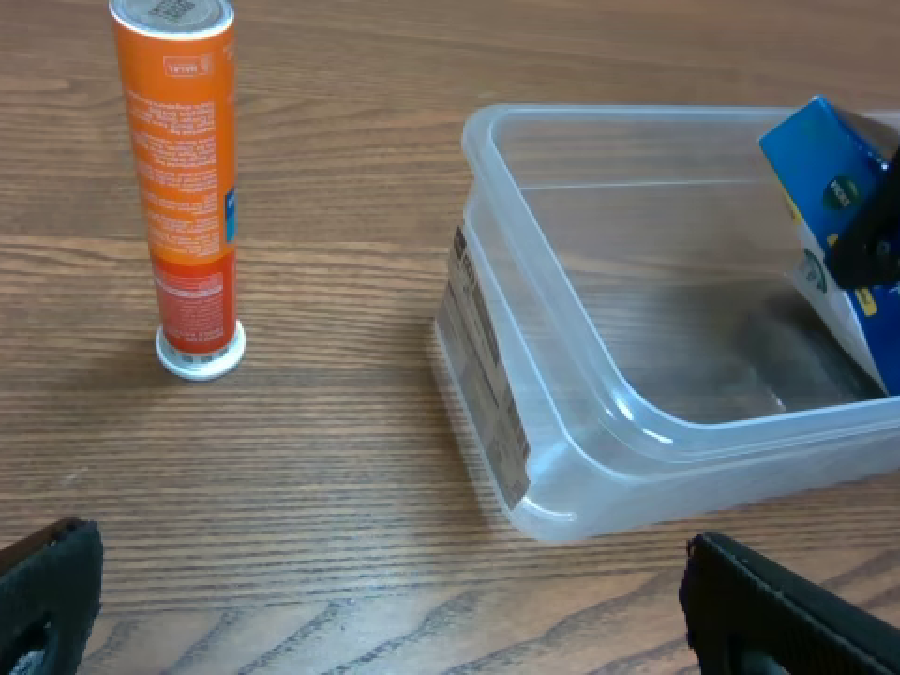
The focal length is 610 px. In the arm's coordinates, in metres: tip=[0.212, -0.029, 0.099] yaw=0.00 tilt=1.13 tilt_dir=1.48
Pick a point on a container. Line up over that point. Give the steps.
Container: at (728, 402)
Going straight down, the gripper lands: below the picture
Offset right in the picture ≈ 0.179 m
Offset up in the picture ≈ 0.116 m
Picture right, in the arm's axes = (cos(yaw), sin(yaw)) = (cos(0.00), sin(0.00)) = (1.000, 0.000)
Picture up, in the arm's axes = (-sin(yaw), cos(yaw)) = (0.000, 1.000)
Move = offset right × picture right + offset up × picture up = 0.179 × (1.000, 0.000) + 0.116 × (0.000, 1.000) = (0.179, 0.116) m
New position = tip + move = (0.212, -0.029) + (0.179, 0.116) = (0.391, 0.087) m
Distance to move = √(0.179² + 0.116²) = 0.213 m
Already lined up (within 0.02 m)? 0.213 ≥ 0.02, so no
